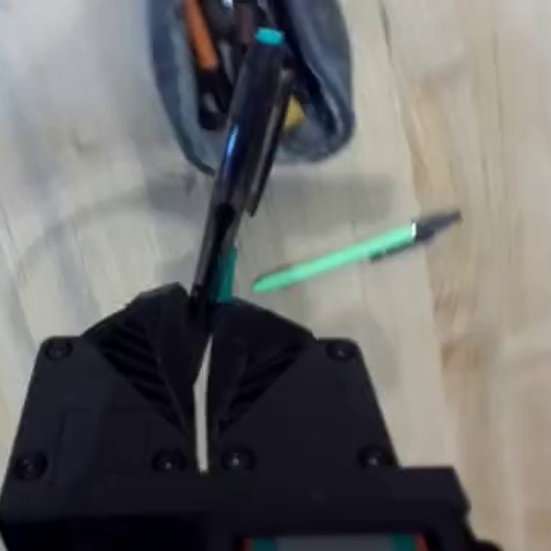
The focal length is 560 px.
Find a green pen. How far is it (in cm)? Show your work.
Pixel: (412, 234)
Edge pixels: (257, 292), (459, 216)
Size in pixels = √((459 - 257)² + (292 - 216)²) = 216 px
Actual size ≈ 14.5 cm
Depth = focal length × actual size / size in pixels = 560 × 14.5 / 216 = 37.6 cm
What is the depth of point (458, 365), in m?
0.403
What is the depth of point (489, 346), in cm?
40.0
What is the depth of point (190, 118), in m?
0.293
